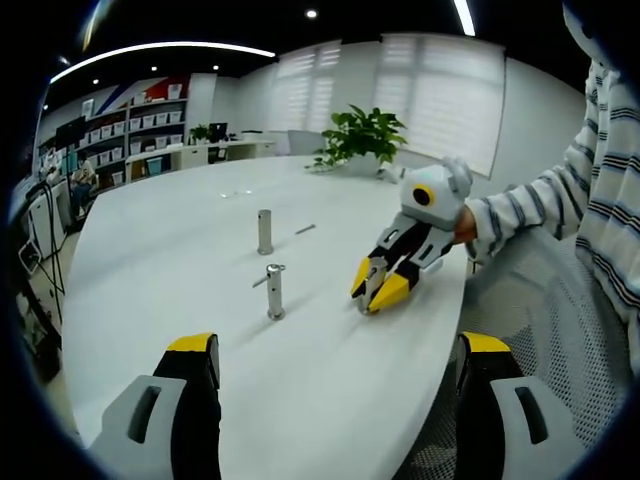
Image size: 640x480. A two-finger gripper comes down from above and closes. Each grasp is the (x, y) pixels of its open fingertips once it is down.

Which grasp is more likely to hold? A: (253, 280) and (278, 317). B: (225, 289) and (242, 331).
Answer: A

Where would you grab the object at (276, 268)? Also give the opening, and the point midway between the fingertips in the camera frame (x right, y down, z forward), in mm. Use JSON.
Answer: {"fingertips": [[243, 293], [303, 295]], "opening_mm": 59, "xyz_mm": [-58, 48, 194]}

